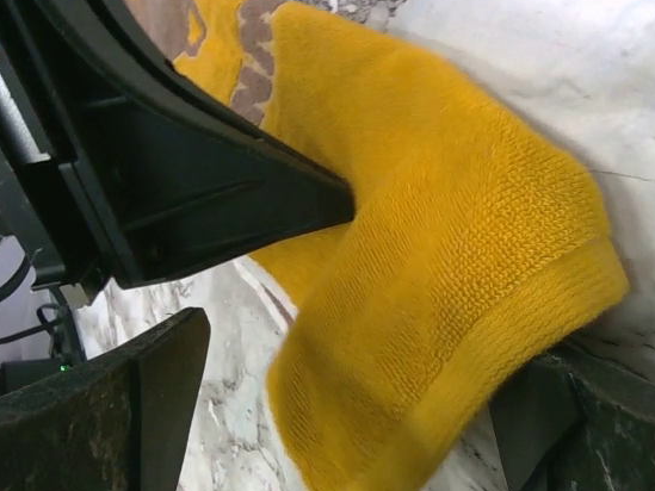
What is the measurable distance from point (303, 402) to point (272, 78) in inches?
5.62

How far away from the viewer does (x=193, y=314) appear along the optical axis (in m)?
0.14

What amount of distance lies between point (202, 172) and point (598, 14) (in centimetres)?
12.5

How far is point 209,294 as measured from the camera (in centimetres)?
30.8

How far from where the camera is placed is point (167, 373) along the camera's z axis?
0.389 ft

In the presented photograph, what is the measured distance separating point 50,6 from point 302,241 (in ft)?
0.37

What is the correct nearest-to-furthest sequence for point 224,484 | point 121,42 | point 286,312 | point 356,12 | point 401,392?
point 401,392
point 121,42
point 356,12
point 286,312
point 224,484

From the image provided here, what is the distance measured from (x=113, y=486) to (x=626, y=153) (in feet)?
0.43

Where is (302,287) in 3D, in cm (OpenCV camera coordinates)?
(-1.0, 1.7, 21.3)

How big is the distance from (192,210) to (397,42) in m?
0.09

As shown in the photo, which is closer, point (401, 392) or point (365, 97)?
point (401, 392)

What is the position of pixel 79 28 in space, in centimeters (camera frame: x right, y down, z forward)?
(-6.8, -6.0, 14.7)

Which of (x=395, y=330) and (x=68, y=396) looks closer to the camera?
(x=68, y=396)

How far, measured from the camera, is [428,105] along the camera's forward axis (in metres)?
0.16

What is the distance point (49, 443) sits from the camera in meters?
0.08

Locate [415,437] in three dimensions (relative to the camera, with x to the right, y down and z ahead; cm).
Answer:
(2.4, 5.3, 13.9)

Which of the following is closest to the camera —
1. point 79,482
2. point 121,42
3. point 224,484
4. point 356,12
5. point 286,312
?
point 79,482

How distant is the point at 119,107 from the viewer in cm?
16.2

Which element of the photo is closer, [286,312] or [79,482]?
[79,482]

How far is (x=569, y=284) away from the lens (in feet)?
0.37

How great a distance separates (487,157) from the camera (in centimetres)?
13.4

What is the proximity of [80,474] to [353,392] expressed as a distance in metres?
0.09

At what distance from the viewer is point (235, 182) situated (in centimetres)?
17.8
